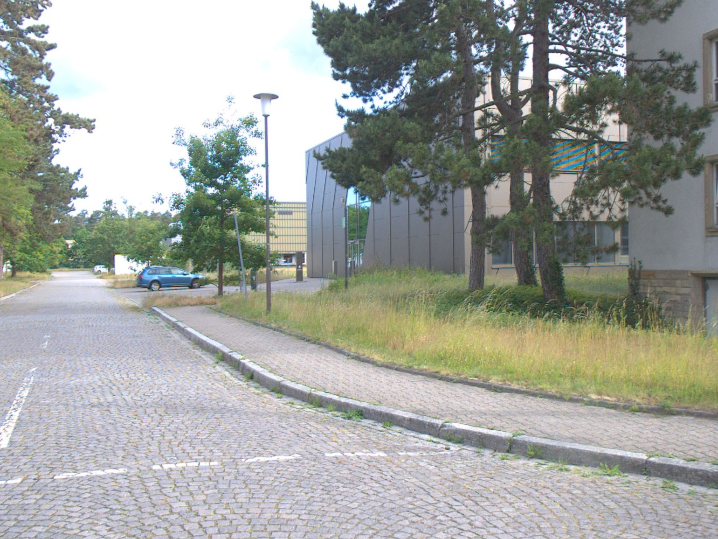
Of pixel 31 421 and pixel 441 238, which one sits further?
pixel 441 238

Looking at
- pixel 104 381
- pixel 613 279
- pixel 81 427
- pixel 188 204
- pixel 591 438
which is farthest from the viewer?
pixel 613 279

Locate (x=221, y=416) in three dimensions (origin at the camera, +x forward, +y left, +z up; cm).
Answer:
(801, 145, -148)

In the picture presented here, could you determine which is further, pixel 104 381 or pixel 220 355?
pixel 220 355

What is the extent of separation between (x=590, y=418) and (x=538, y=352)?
2272 mm

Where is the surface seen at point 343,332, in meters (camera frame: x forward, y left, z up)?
(13.83, 0.29, -1.10)

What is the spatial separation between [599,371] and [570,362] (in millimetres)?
386

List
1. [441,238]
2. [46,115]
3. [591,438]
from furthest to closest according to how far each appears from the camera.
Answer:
[46,115]
[441,238]
[591,438]

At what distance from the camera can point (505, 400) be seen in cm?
840

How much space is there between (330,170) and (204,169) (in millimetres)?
8373

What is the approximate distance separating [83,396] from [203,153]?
71.4 ft

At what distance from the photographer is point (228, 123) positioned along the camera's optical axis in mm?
30612

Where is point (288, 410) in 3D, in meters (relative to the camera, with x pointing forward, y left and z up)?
(8.38, 0.78, -1.49)

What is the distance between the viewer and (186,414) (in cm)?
812

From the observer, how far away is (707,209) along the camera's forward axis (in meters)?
22.0

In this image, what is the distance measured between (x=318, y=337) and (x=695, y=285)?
14116 millimetres

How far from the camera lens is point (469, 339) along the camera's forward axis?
10530 mm

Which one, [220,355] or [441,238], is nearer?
[220,355]

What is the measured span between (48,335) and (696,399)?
47.6 ft

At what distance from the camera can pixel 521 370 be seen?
30.7 ft

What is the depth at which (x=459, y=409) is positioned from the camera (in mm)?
7915

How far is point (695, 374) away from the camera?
8097mm

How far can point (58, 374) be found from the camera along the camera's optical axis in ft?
35.7
